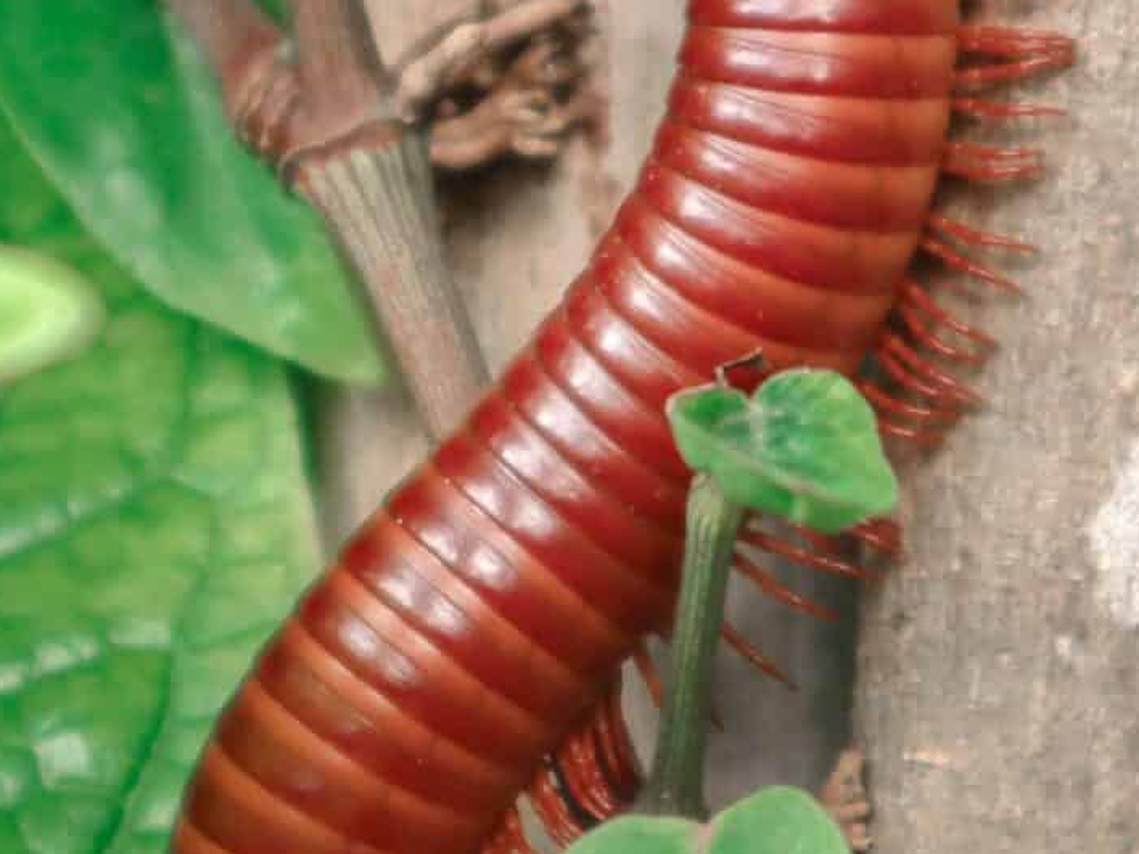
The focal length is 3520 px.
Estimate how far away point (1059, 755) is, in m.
0.174
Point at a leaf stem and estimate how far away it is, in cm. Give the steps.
Pixel: (694, 650)
Edges: (670, 811), (716, 480)
Apparent span = sqrt((716 - 670)**2 + (811 - 480)**2) = 334 px
Real span ~ 1.6 cm
Distance = focal length * real span / apparent span = 3520 * 1.6 / 334 = 16.9 cm
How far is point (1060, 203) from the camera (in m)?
0.174
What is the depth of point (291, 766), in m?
0.184
